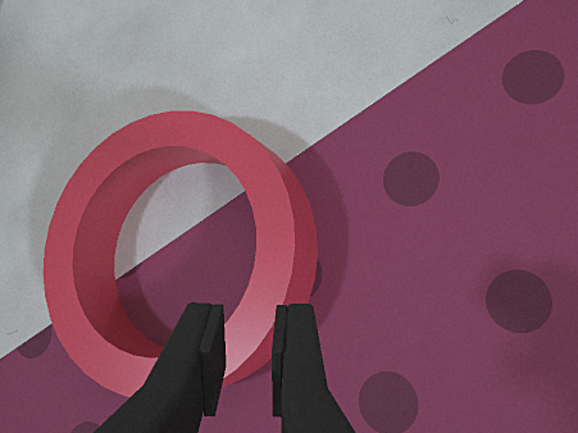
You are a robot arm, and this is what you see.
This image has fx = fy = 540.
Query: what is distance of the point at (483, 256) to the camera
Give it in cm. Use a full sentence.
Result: By my estimate, the point at (483, 256) is 17.9 cm from the camera.
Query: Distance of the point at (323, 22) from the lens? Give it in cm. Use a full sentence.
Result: Seen from the camera, the point at (323, 22) lies at a depth of 21.7 cm.
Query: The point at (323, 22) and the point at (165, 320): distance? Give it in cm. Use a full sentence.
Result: The straight-line distance between the point at (323, 22) and the point at (165, 320) is 13.5 cm.
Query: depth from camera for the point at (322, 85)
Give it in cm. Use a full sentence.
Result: In camera coordinates, the point at (322, 85) has a depth of 21.2 cm.
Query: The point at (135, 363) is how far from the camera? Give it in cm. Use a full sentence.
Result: From where the picture was taken, the point at (135, 363) is about 19.2 cm away.
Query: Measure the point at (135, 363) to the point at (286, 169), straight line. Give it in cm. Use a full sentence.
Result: As the crow flies, the point at (135, 363) to the point at (286, 169) is 8.6 cm.
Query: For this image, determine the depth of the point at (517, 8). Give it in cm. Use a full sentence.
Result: The camera is separated from the point at (517, 8) by 18.9 cm.
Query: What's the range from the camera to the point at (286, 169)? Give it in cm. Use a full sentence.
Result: The camera's distance to the point at (286, 169) comes out to 20.0 cm.
